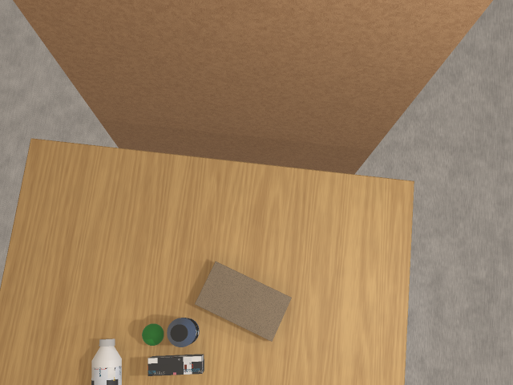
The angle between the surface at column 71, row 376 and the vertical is 90 deg.
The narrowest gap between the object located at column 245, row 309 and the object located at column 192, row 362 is 79 millimetres.
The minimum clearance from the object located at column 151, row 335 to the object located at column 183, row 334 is 15 millimetres.
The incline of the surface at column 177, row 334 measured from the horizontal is 0 deg.
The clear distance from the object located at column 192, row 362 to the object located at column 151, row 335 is 20 millimetres.
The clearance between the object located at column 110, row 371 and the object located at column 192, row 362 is 56 millimetres.
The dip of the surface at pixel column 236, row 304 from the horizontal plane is 0 deg.
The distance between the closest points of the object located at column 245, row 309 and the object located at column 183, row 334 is 29 millimetres.
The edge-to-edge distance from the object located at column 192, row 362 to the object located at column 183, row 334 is 19 millimetres.
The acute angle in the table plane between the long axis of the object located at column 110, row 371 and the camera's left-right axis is 88 deg.
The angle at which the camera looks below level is 77 deg.
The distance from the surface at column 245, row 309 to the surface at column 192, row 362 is 141 millimetres.
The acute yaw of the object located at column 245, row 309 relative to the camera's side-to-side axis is 25 deg.
